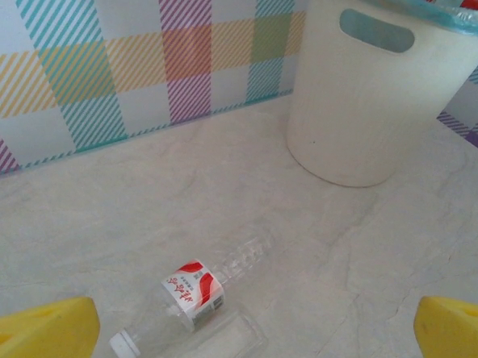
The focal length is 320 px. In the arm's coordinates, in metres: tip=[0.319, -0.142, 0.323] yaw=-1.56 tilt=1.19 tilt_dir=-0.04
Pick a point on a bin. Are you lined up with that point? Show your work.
Bin: at (347, 121)
Where the gripper would land if it went straight down: below the image
Error right in the image ≈ 0.153 m
Error up in the image ≈ 0.340 m
Image right, in the arm's axes = (cos(yaw), sin(yaw)) = (cos(-1.56), sin(-1.56)) = (0.011, -1.000)
Image up, in the arm's axes = (-sin(yaw), cos(yaw)) = (1.000, 0.011)
Move = error right * image right + error up * image up = 0.153 * (0.011, -1.000) + 0.340 * (1.000, 0.011) = (0.342, -0.149) m
New position = tip + move = (0.319, -0.142) + (0.342, -0.149) = (0.661, -0.291) m
Distance to move = sqrt(0.342^2 + (-0.149)^2) = 0.373 m
Lined up (within 0.02 m)? 0.373 >= 0.02, so no
